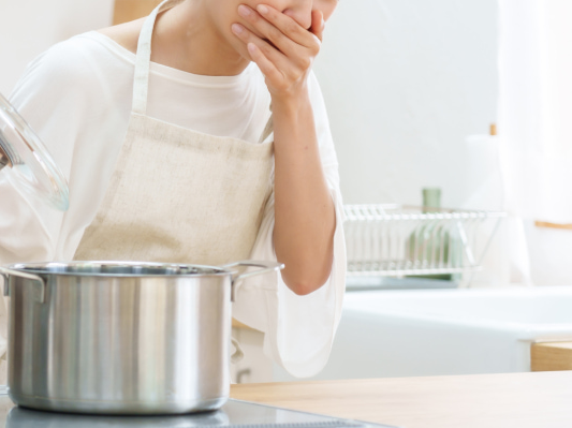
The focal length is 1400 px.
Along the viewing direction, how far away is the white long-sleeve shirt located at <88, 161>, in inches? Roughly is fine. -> About 73 inches.
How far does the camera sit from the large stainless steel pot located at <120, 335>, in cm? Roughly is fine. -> Its depth is about 128 centimetres.
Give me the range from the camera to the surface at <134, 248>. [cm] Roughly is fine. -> 189 centimetres from the camera.
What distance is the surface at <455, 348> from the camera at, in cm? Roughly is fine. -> Depth: 243 centimetres.
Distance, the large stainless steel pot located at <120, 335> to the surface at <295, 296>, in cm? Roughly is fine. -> Best guess: 60 centimetres.
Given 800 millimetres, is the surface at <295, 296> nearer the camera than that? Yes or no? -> no
